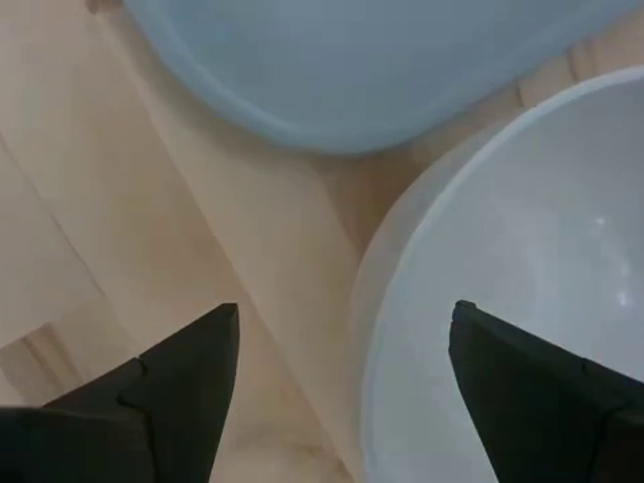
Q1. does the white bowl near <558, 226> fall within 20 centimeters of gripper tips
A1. yep

